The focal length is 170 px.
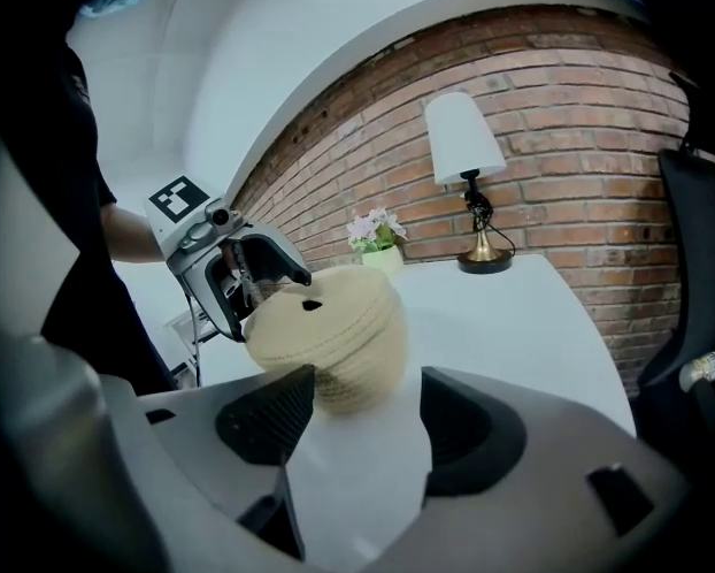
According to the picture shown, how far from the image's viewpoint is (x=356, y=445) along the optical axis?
12.0cm

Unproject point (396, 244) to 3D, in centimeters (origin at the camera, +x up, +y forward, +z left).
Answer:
(13.2, 52.9, -12.1)

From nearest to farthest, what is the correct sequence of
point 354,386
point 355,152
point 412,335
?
point 354,386 < point 412,335 < point 355,152

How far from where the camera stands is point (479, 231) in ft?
1.112

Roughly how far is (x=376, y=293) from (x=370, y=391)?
84 mm

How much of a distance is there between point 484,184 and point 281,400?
554 mm

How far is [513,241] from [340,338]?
1.684ft

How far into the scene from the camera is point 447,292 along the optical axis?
0.317 m

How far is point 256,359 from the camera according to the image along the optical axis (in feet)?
0.417

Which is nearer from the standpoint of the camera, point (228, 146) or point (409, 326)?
point (409, 326)

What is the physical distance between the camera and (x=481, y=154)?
0.230 meters

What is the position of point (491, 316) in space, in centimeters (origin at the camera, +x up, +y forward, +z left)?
(-4.4, 21.0, -19.2)

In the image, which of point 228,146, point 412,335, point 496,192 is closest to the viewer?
point 412,335

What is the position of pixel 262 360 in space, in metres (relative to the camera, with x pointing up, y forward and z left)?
(-0.059, 0.122, 0.075)

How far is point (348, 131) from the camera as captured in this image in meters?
0.484

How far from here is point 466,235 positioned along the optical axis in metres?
0.433

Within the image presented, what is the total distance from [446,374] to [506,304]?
236mm

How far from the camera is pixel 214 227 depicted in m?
0.156

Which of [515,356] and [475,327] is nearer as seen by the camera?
[515,356]

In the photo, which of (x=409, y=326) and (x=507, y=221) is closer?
(x=409, y=326)

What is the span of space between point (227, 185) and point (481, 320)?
1.395 meters

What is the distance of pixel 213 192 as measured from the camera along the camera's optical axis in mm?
156

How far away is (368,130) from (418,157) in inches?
7.85
